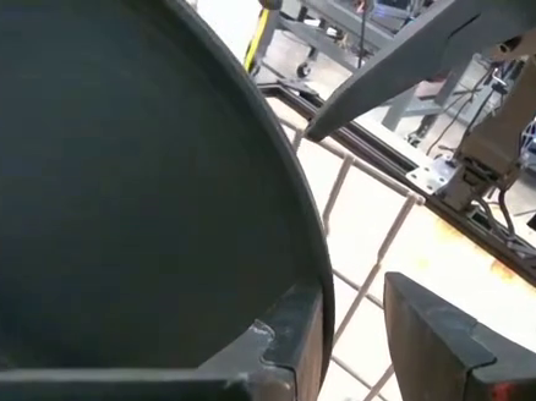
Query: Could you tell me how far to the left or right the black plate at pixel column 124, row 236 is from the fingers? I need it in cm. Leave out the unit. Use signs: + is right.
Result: -7.4
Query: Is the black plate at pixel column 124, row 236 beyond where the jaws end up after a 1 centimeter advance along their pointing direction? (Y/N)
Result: Y.
